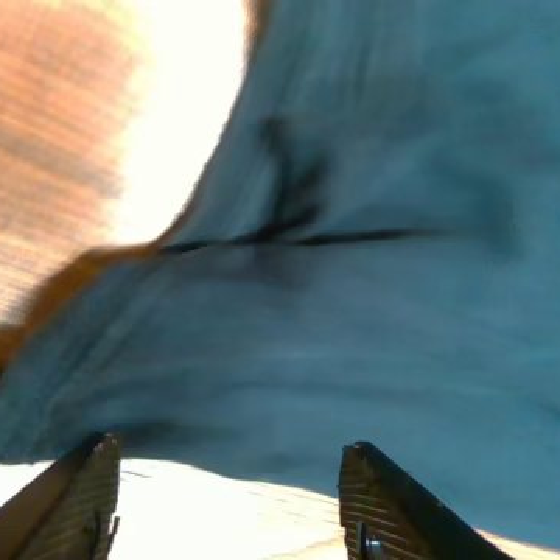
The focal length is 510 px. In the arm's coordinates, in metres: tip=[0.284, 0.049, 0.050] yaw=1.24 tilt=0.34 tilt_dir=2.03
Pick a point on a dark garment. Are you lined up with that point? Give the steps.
Dark garment: at (434, 287)
Where the gripper would land: (182, 353)
Error right in the picture ≈ 0.086 m
Error up in the picture ≈ 0.016 m
Picture right, in the arm's axes = (cos(yaw), sin(yaw)) = (cos(1.24), sin(1.24)) = (0.325, 0.946)
Picture up, in the arm's axes = (-sin(yaw), cos(yaw)) = (-0.946, 0.325)
Move = error right * picture right + error up * picture up = 0.086 * (0.325, 0.946) + 0.016 * (-0.946, 0.325) = (0.013, 0.087) m
Target = tip + move = (0.284, 0.049) + (0.013, 0.087) = (0.297, 0.136) m
Distance to move = sqrt(0.013^2 + 0.087^2) = 0.088 m
Lined up (within 0.02 m)? 0.088 >= 0.02, so no
